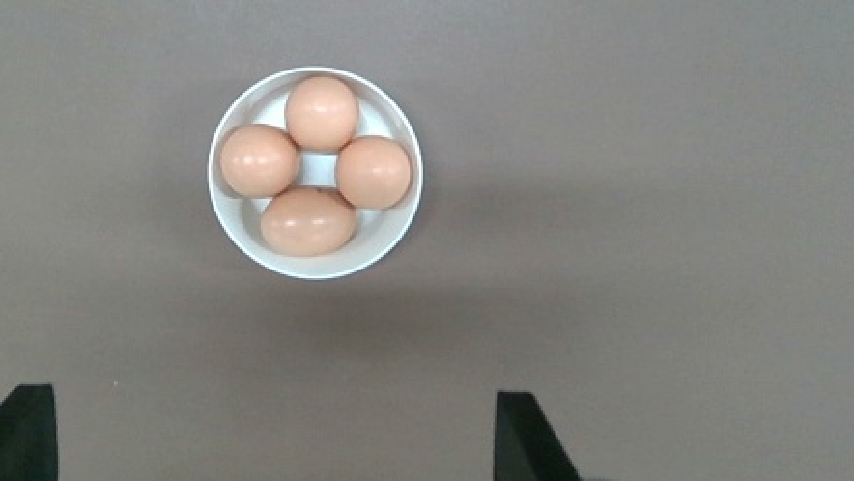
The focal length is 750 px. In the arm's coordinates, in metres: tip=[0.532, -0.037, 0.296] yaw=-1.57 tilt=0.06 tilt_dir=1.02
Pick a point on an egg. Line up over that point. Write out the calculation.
Egg: at (308, 223)
Where the gripper would land: (333, 200)
Error right in the image ≈ -0.014 m
Error up in the image ≈ -0.012 m
Image right, in the arm's axes = (cos(yaw), sin(yaw)) = (cos(-1.57), sin(-1.57)) = (0.001, -1.000)
Image up, in the arm's axes = (-sin(yaw), cos(yaw)) = (1.000, 0.001)
Move = error right * image right + error up * image up = -0.014 * (0.001, -1.000) + (-0.012) * (1.000, 0.001) = (-0.012, 0.014) m
Target = tip + move = (0.532, -0.037) + (-0.012, 0.014) = (0.520, -0.023) m
Length of the move = sqrt((-0.012)^2 + 0.014^2) = 0.018 m
Lined up before the move (within 0.02 m)? 0.018 < 0.02, so yes
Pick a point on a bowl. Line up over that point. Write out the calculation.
Bowl: at (259, 107)
Where the gripper would land: (333, 200)
Error right in the image ≈ -0.042 m
Error up in the image ≈ 0.053 m
Image right, in the arm's axes = (cos(yaw), sin(yaw)) = (cos(-1.57), sin(-1.57)) = (0.001, -1.000)
Image up, in the arm's axes = (-sin(yaw), cos(yaw)) = (1.000, 0.001)
Move = error right * image right + error up * image up = -0.042 * (0.001, -1.000) + 0.053 * (1.000, 0.001) = (0.053, 0.042) m
Target = tip + move = (0.532, -0.037) + (0.053, 0.042) = (0.585, 0.005) m
Length of the move = sqrt(0.053^2 + 0.042^2) = 0.068 m
Lined up before the move (within 0.02 m)? 0.068 >= 0.02, so no
